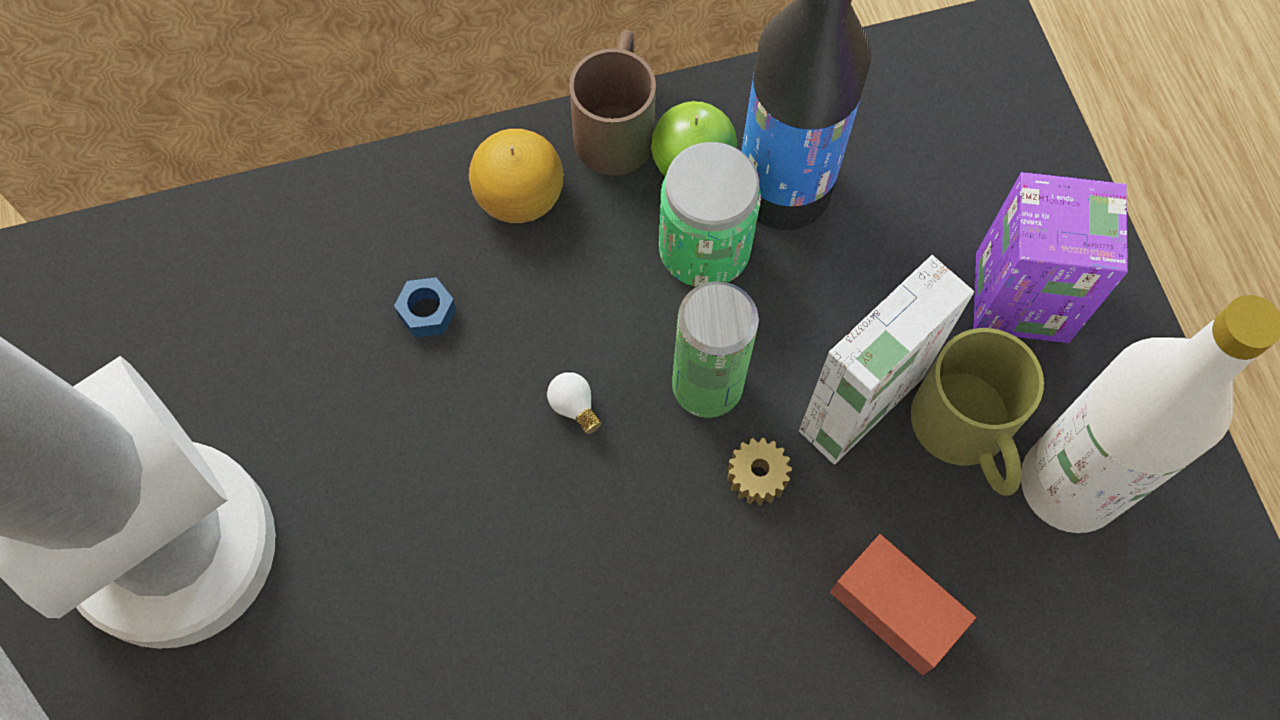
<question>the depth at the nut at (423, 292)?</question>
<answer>Around 100.4 centimetres.</answer>
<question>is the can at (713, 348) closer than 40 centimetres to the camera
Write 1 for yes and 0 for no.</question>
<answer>0</answer>
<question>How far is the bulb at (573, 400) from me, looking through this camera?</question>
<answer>Around 95.5 centimetres.</answer>
